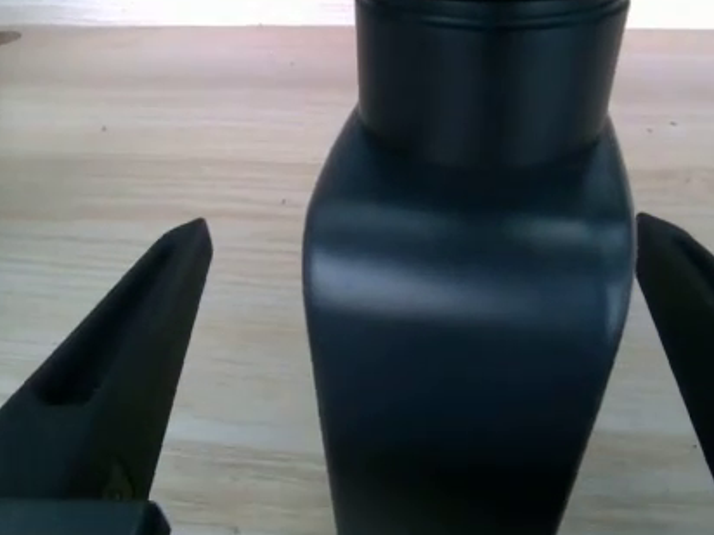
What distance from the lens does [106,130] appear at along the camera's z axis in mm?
321

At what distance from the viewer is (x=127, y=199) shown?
0.859 ft

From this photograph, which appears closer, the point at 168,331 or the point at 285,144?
the point at 168,331

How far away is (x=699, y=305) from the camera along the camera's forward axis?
0.314 ft

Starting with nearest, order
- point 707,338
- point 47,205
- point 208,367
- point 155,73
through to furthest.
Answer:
point 707,338 < point 208,367 < point 47,205 < point 155,73

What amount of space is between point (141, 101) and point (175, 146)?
0.073 m

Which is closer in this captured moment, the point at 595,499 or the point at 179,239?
the point at 179,239

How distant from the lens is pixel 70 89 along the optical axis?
374mm

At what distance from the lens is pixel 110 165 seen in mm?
290

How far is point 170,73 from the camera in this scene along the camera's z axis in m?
0.384

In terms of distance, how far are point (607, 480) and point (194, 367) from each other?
0.123m

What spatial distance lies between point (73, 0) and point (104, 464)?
513mm

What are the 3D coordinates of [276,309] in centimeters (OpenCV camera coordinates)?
(-2.8, 1.4, 19.9)

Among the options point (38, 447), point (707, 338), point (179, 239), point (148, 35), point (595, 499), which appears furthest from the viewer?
point (148, 35)

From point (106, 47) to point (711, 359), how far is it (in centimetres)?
46.2

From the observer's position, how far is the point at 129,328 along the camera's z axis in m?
0.095

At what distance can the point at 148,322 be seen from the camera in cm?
9.6

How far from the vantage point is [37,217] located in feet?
0.845

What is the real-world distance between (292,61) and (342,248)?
1.147 feet

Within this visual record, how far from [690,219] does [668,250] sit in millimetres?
137

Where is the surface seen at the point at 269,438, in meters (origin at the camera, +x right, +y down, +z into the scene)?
(-0.024, 0.047, 0.160)

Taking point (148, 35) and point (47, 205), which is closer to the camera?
point (47, 205)

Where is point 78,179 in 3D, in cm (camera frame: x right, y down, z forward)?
(-13.4, -4.3, 28.1)
